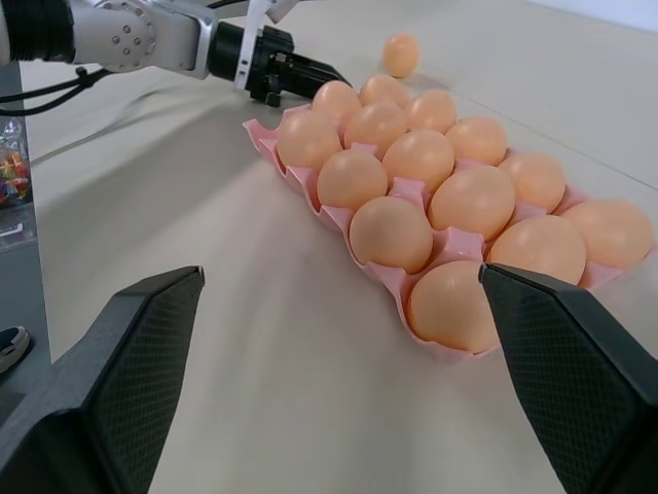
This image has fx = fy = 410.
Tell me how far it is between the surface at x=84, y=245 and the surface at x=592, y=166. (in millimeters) 363 mm.
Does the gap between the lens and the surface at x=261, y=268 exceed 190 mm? Yes.
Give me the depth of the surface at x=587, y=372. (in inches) 2.5 in.
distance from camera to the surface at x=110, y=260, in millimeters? 243 mm.
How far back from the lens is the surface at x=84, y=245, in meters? 0.254 m.
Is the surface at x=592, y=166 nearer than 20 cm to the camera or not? No.
